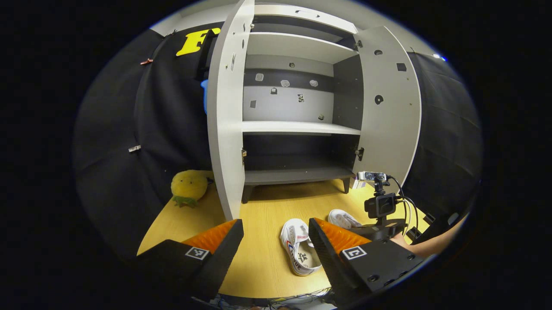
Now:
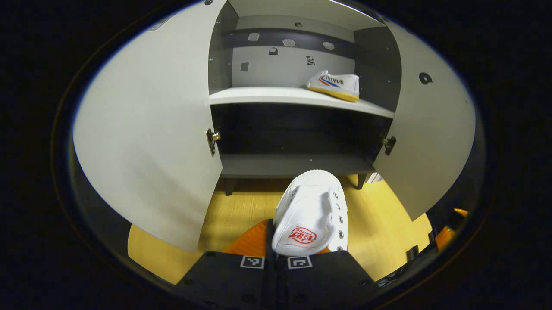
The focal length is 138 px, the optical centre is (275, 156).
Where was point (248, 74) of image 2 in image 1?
[256, 110]
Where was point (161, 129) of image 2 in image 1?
[231, 141]
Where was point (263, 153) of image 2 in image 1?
[271, 169]
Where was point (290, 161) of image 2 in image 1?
[292, 173]
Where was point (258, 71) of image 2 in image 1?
[263, 108]
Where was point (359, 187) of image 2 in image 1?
[346, 192]
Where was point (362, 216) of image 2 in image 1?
[352, 209]
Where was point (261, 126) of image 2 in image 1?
[265, 151]
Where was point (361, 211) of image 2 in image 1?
[351, 206]
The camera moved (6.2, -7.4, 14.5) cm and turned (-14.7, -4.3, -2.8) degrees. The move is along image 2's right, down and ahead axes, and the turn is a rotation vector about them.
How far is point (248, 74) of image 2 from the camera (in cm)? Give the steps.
Match in image 1: (256, 110)
Lens distortion: too large to triangulate
Depth by eye ~ 41.8 cm
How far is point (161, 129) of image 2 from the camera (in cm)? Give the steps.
Match in image 1: (231, 141)
Lens distortion: too large to triangulate
Depth by eye ~ 11.4 cm
